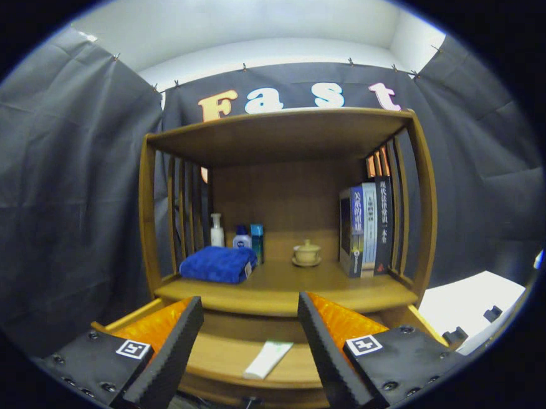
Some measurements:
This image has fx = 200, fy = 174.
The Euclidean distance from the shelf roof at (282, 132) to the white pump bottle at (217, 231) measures 49 cm.
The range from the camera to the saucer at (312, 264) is 68 cm.
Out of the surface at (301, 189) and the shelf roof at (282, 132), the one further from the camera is the surface at (301, 189).
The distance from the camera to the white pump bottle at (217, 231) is 77 cm.
